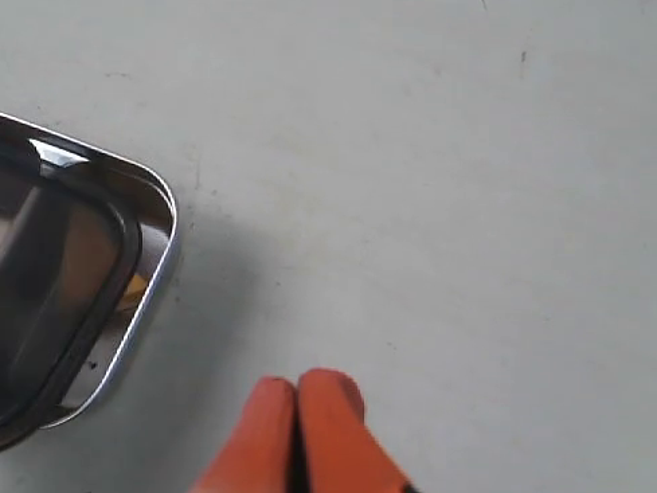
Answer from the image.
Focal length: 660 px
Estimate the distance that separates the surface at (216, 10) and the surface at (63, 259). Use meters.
0.23
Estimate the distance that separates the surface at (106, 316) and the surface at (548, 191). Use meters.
0.28
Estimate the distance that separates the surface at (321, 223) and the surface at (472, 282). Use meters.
0.10
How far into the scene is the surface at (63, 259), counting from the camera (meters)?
0.34
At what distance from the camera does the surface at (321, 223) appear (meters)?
0.42
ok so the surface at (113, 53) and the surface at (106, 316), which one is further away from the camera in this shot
surface at (113, 53)
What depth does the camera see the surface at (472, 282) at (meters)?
0.41
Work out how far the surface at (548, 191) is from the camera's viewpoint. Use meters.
0.43
